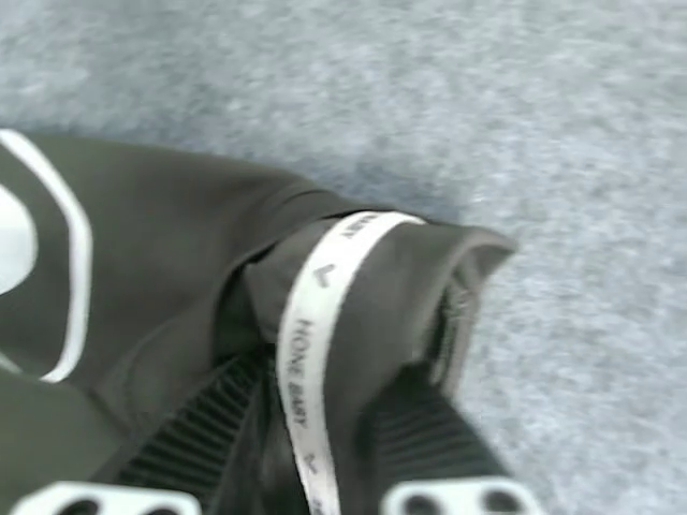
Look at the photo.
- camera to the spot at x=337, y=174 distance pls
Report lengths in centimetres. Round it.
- Close to 15 centimetres.
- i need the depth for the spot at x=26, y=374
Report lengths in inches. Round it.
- Roughly 5 inches from the viewpoint.
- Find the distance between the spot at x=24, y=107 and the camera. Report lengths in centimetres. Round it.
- Roughly 16 centimetres from the viewpoint.
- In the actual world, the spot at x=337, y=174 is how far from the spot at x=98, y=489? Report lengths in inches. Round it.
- Approximately 4 inches.
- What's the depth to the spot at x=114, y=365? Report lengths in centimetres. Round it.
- Approximately 14 centimetres.
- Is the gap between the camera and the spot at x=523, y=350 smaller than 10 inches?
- yes
